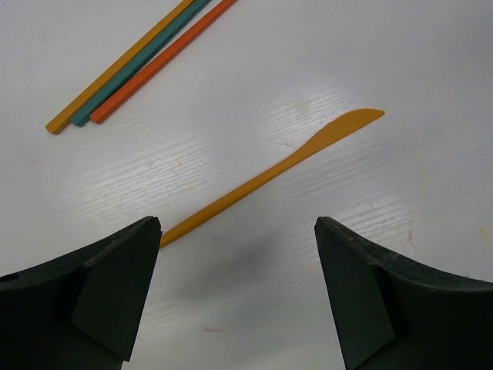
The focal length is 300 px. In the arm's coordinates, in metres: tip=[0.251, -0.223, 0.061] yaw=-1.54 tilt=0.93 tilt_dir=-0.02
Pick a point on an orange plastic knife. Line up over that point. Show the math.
Orange plastic knife: pixel (277, 166)
Spot straight below the gripper: (234, 217)
Offset right in the image ~ 0.029 m
Offset up in the image ~ 0.033 m
Image right, in the arm's axes = (cos(yaw), sin(yaw)) = (cos(-1.54), sin(-1.54)) = (0.031, -1.000)
Image up, in the arm's axes = (-sin(yaw), cos(yaw)) = (1.000, 0.031)
Move = offset right * image right + offset up * image up = 0.029 * (0.031, -1.000) + 0.033 * (1.000, 0.031) = (0.034, -0.028) m
New position = tip + move = (0.251, -0.223) + (0.034, -0.028) = (0.285, -0.251) m
Length of the move = sqrt(0.034**2 + (-0.028)**2) = 0.044 m
Lined up to begin with (within 0.02 m)? 0.044 >= 0.02, so no
